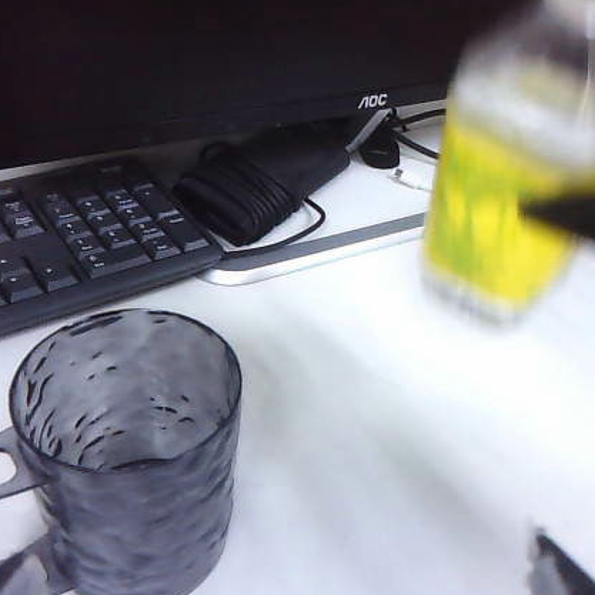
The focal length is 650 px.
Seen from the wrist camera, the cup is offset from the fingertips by 9.2 centimeters to the left.
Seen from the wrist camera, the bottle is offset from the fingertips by 7.3 centimeters to the right.
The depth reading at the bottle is 19.9 centimeters.
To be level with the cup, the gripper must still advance 16.1 centimeters.
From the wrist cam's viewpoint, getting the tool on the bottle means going up.
